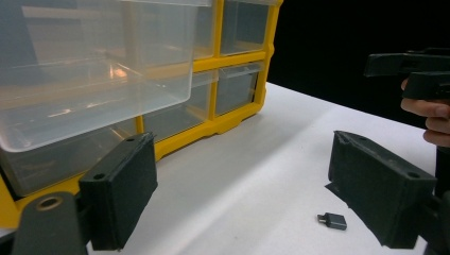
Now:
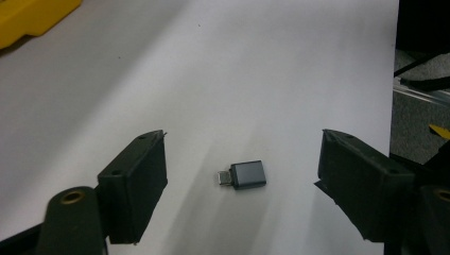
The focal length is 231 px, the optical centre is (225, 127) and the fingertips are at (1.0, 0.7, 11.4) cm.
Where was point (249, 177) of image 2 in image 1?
[336, 222]
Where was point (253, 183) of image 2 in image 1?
[338, 225]
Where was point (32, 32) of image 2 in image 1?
[219, 131]
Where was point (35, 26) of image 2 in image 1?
[222, 128]
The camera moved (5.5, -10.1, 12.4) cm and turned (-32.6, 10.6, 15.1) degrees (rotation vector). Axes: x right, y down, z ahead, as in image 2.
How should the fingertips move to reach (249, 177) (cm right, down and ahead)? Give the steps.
In image 1: (336, 222)
Lens distortion: small
Without the rotation = (336, 222) rotated by (32.6, -10.6, -15.1) degrees = (286, 61)
Parallax in y = 61 − 177 = -116 px
Pixels from centre = 61 − 127 = -66 px
Depth = (focal length × move down − pixels from centre × move ahead) / parallax = (231 × (-10.1) − (-66) × 12.4) / (-116) = (-2333.1 − (-818.4)) / (-116) = -1514.7 / (-116) = 13.1 cm
Right of the camera = (x − centre x) × depth / focal length = (249 − 225) × 13.1 / 231 = 1.4 cm
Down from the camera = (y − centre y) × depth / focal length = (177 − 127) × 13.1 / 231 = 2.8 cm
Offset = (right, down, depth) − fingertips = (1.4, 2.8, 13.1) − (1.0, 0.7, 11.4) = (0.4, 2.1, 1.7) cm
Between the fingers? no
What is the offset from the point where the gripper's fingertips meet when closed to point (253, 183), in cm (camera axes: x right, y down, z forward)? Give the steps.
In image 1: (338, 225)
Lens distortion: small
Without the rotation = (338, 225) rotated by (32.6, -10.6, -15.1) degrees = (288, 63)
Parallax in y = 63 − 183 = -120 px
Pixels from centre = 63 − 127 = -64 px
Depth = (focal length × move down − pixels from centre × move ahead) / parallax = (231 × (-10.1) − (-64) × 12.4) / (-120) = (-2333.1 − (-793.6)) / (-120) = -1539.5 / (-120) = 12.8 cm
Right of the camera = (x − centre x) × depth / focal length = (253 − 225) × 12.8 / 231 = 1.6 cm
Down from the camera = (y − centre y) × depth / focal length = (183 − 127) × 12.8 / 231 = 3.1 cm
Offset = (right, down, depth) − fingertips = (1.6, 3.1, 12.8) − (1.0, 0.7, 11.4) = (0.6, 2.4, 1.4) cm
Between the fingers? no
